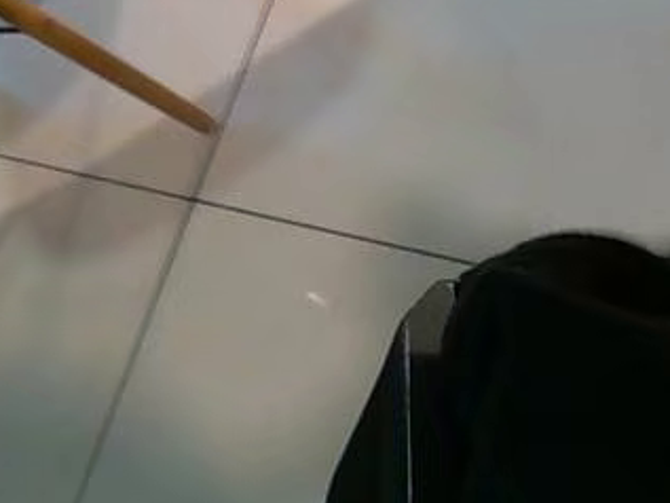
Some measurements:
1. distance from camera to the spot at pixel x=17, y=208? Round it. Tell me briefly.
The spot at pixel x=17, y=208 is at a depth of 97 centimeters.
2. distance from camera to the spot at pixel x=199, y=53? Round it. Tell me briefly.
The spot at pixel x=199, y=53 is at a depth of 89 centimeters.
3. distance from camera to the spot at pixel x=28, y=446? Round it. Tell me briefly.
The spot at pixel x=28, y=446 is at a depth of 89 centimeters.
